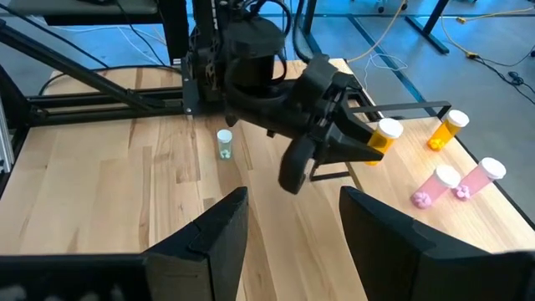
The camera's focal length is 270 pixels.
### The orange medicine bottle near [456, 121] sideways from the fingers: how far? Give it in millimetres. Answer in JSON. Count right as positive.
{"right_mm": 237}

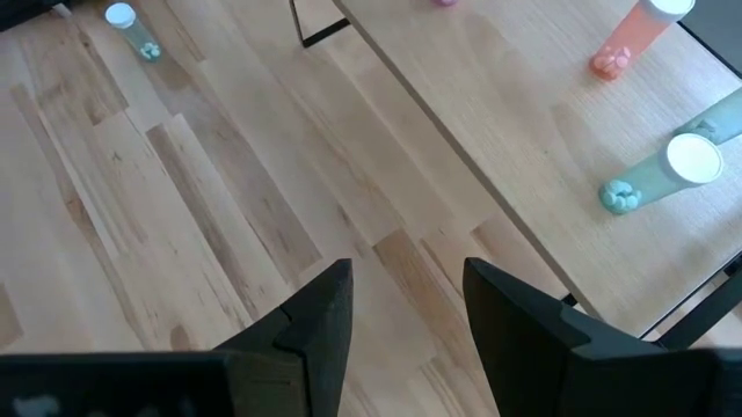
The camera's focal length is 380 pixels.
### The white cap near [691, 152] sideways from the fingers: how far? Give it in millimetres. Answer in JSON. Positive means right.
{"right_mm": 141}

